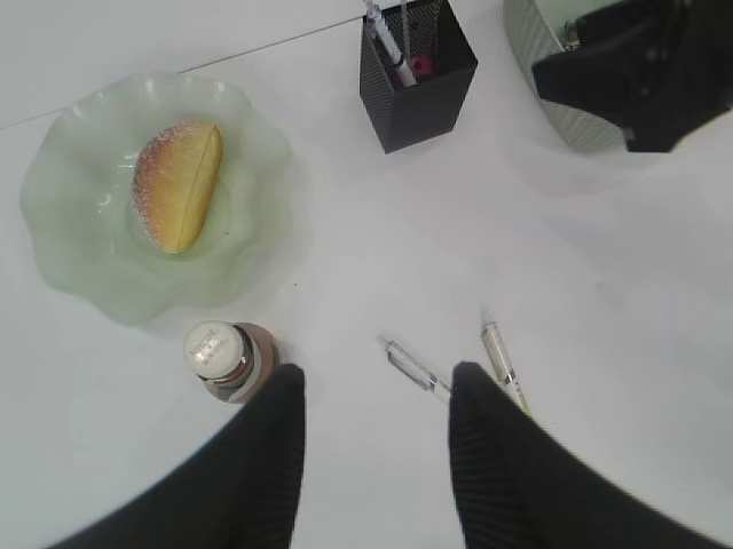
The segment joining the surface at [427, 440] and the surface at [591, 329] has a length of 7 in.
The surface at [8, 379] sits 19 in from the camera.
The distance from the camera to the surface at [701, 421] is 19 in.
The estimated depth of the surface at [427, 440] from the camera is 18 in.
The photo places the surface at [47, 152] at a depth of 18 in.
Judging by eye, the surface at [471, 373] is 4 in from the camera.
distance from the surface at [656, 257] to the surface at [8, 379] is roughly 23 in
